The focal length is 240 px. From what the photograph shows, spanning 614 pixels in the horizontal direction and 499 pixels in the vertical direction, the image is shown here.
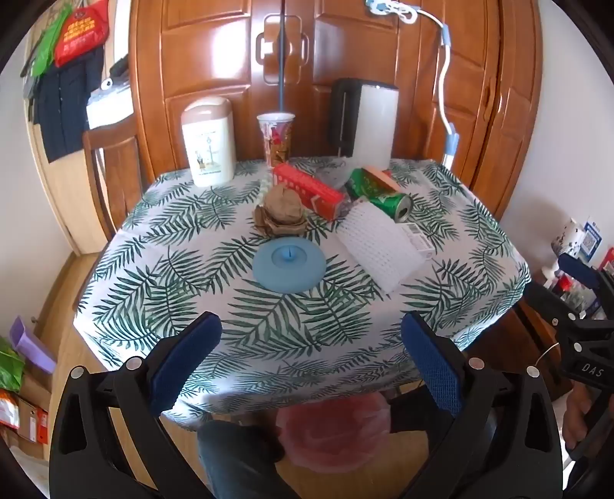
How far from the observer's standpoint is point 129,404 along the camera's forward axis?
0.146 feet

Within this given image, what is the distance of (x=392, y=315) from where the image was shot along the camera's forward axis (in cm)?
26.4

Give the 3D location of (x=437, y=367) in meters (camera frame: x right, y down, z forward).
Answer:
(0.051, 0.045, 0.072)

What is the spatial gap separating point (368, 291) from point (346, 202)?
16.4 cm

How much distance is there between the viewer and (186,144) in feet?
1.357

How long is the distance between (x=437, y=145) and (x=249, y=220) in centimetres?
69.0

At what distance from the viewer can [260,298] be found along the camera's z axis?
270 mm

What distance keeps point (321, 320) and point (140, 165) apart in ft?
2.905

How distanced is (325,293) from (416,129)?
2.100 ft

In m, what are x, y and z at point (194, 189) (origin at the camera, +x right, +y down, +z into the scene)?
(-0.245, -0.137, 0.475)

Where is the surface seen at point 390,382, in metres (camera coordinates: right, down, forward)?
(0.227, 0.349, 0.529)

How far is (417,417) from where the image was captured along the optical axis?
17.15 inches

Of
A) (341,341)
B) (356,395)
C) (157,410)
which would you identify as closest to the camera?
(157,410)

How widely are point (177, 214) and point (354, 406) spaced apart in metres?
0.729

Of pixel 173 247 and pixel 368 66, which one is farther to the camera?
pixel 368 66

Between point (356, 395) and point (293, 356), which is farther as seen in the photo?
point (356, 395)

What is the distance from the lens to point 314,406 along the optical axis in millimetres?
584

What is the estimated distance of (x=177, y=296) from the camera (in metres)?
0.264

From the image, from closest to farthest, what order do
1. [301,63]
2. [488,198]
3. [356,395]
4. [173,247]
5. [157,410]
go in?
1. [157,410]
2. [173,247]
3. [301,63]
4. [356,395]
5. [488,198]

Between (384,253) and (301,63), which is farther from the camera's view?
(301,63)

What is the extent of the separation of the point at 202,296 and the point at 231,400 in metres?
0.302

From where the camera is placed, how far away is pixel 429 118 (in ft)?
1.940

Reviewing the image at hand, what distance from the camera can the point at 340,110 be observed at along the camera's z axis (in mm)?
448
